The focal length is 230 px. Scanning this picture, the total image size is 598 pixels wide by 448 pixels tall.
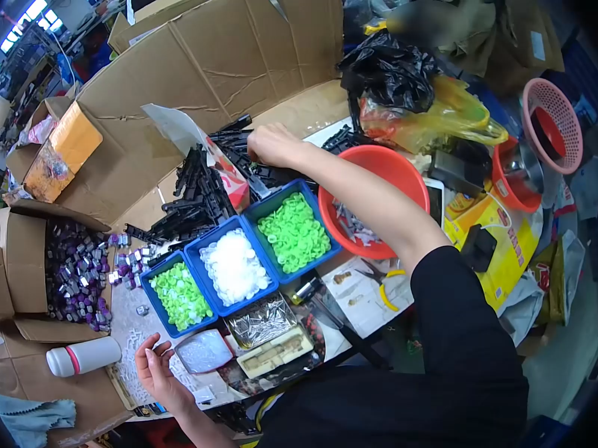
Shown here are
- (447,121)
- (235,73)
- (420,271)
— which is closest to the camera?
(420,271)

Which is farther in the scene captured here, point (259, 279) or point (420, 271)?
point (259, 279)

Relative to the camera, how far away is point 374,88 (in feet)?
1.334

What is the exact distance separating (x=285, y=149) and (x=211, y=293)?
266 millimetres

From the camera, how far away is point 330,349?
38.0 centimetres

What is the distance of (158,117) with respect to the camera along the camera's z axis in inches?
12.52

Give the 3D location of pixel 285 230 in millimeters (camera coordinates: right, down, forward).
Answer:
(-24, 12, 401)

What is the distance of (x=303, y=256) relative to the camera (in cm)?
38.3

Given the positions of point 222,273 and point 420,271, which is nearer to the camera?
point 420,271

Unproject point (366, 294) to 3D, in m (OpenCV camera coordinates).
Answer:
(0.126, 0.131, 0.397)

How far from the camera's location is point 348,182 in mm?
280

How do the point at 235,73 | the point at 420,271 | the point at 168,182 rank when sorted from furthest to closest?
the point at 168,182, the point at 235,73, the point at 420,271

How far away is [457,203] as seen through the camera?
1.347ft

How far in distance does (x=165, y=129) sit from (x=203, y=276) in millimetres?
299

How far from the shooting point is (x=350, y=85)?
0.466 meters

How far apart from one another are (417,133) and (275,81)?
12.36 inches

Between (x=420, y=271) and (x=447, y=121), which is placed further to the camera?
(x=447, y=121)

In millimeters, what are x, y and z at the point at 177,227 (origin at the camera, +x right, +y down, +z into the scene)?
(-241, 7, 411)

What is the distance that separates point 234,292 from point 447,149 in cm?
53.7

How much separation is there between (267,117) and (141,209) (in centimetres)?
37.1

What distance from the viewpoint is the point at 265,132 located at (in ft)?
1.123

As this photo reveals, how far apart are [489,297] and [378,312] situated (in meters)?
0.290

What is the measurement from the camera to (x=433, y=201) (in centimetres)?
54.1
